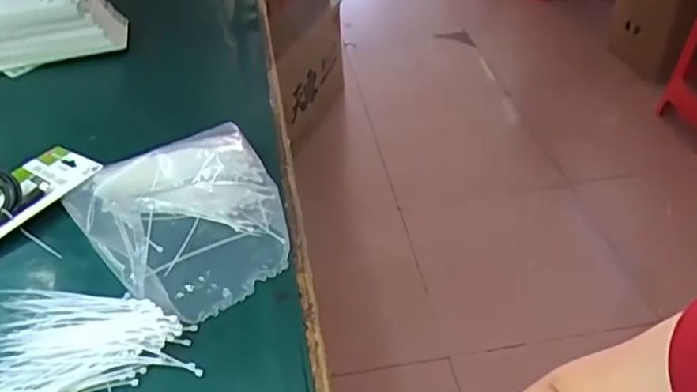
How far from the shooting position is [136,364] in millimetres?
452

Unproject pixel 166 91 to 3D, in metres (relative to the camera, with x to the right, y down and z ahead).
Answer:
(-0.251, -0.144, 0.853)

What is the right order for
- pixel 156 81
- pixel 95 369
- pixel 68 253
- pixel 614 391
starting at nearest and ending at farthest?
pixel 614 391 → pixel 95 369 → pixel 68 253 → pixel 156 81

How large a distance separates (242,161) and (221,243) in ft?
0.30

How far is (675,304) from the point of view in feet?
6.95

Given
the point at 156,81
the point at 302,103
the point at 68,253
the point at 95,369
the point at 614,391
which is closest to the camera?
the point at 614,391

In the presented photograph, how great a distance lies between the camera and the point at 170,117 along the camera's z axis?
2.879 feet

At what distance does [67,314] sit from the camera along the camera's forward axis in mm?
490

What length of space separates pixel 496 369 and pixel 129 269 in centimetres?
105.2

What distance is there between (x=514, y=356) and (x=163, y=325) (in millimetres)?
1078

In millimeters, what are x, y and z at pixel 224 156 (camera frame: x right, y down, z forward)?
(-117, -37, 587)

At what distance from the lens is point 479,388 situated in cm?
138.5

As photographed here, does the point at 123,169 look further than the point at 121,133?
No

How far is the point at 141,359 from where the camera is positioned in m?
0.45

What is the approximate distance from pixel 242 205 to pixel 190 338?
0.14m

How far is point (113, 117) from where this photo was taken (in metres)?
0.88

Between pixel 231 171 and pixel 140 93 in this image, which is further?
pixel 140 93

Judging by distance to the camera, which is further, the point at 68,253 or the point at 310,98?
the point at 310,98

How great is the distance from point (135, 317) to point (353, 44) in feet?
6.42

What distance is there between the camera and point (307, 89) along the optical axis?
177.4 cm

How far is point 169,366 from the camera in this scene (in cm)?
45.2

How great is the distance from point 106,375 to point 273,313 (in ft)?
0.42

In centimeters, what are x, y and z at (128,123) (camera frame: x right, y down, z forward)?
(-31.9, -10.5, 89.8)
